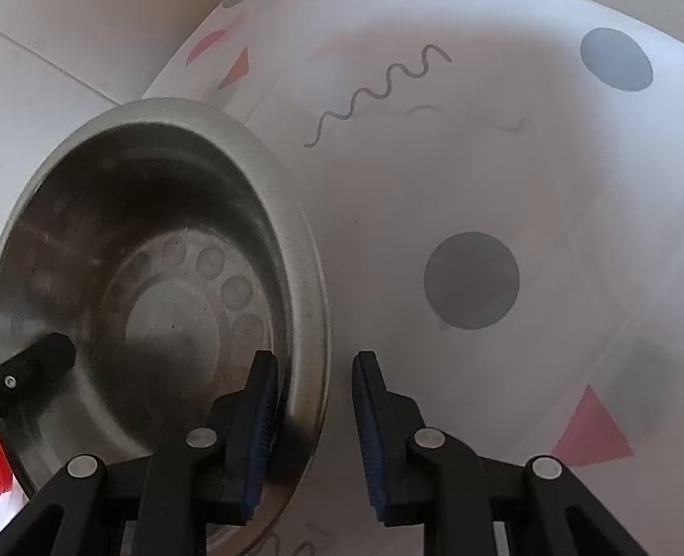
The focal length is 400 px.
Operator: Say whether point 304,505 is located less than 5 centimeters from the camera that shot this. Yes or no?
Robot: No
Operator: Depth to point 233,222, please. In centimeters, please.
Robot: 14.5 centimeters
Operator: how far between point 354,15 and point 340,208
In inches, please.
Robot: 4.1 inches
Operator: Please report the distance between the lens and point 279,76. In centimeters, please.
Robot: 17.3 centimeters
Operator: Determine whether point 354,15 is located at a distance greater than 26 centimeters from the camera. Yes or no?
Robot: No
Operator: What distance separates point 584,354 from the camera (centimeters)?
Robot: 8.6 centimeters
